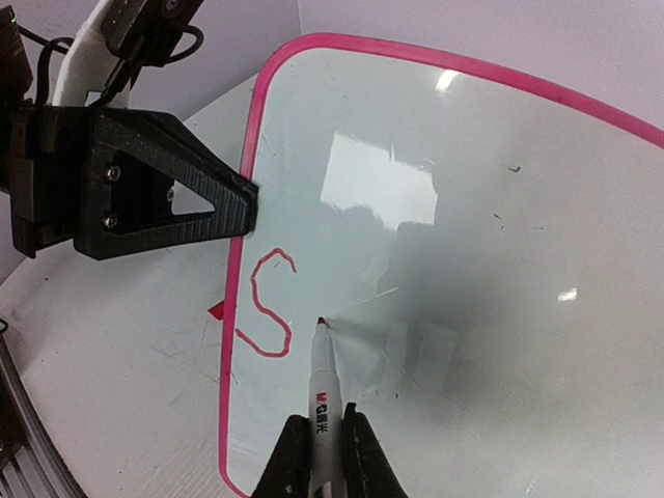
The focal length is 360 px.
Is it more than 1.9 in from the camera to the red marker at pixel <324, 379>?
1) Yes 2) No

1

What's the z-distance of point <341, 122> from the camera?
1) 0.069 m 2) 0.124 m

2

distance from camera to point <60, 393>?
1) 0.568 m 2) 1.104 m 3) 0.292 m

3

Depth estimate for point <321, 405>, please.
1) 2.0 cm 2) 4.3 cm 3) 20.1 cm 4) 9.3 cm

4

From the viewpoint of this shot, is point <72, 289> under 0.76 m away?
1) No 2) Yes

2

